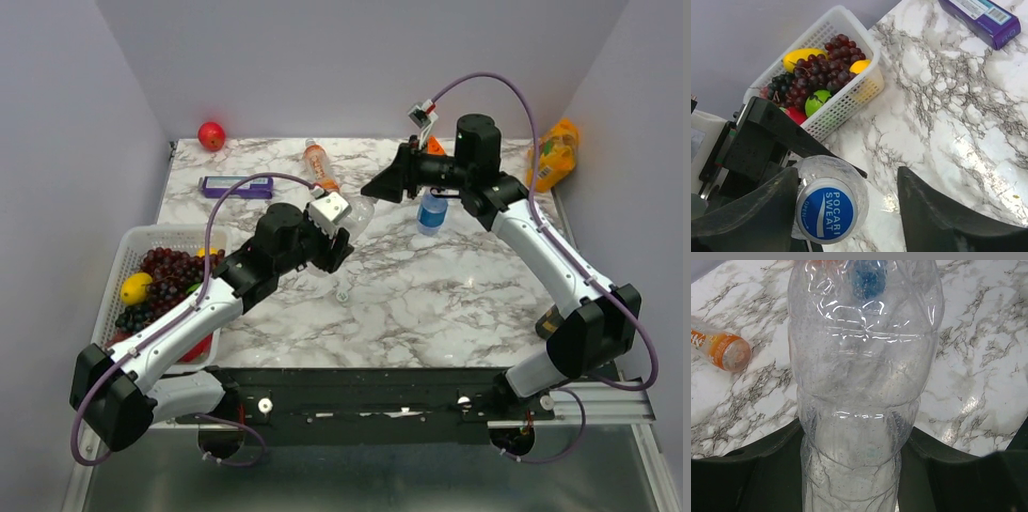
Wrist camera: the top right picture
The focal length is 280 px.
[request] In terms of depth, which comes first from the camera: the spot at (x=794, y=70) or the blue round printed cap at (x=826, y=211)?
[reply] The blue round printed cap at (x=826, y=211).
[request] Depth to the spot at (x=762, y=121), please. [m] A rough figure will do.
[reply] Around 0.21 m.
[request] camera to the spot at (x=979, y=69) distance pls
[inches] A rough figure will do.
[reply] Around 20 in.
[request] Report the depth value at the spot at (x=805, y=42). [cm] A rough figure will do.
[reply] Around 69 cm.
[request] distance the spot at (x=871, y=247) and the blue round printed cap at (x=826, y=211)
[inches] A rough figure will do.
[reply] Around 15 in.
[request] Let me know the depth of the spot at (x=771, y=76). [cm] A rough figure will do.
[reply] Around 72 cm.
